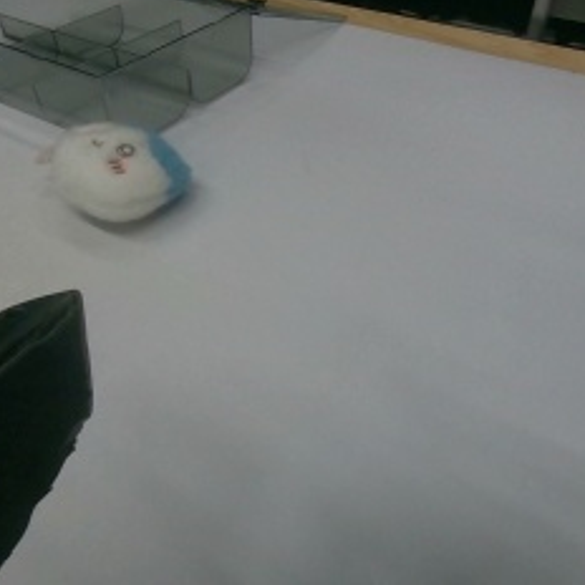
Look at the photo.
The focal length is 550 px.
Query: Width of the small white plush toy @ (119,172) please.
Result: 5.0 cm
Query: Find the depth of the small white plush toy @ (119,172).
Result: 23.2 cm
